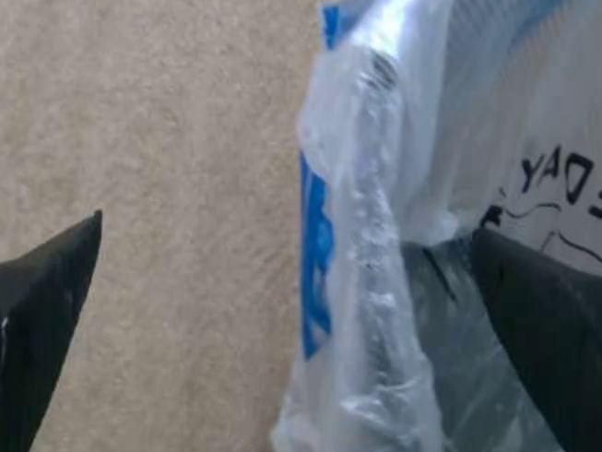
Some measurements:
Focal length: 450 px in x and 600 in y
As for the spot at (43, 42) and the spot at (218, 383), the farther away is the spot at (43, 42).
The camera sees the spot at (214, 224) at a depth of 0.354 metres.
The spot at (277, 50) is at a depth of 0.391 metres.
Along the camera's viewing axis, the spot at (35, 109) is 0.376 metres out.
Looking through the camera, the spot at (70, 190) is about 0.363 metres away.
